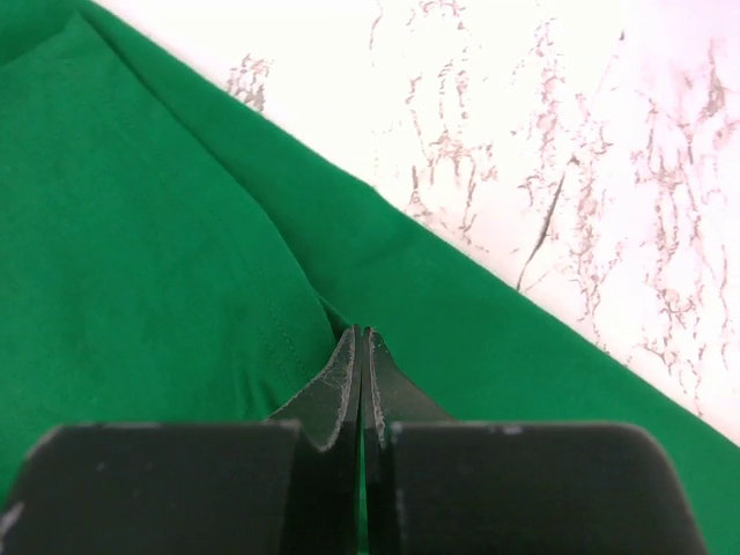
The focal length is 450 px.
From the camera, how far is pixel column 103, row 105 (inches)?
6.4

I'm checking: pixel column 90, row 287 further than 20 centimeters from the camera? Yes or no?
No

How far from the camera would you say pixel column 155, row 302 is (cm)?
15.9

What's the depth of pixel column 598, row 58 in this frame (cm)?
24.2

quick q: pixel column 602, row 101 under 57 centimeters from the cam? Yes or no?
Yes

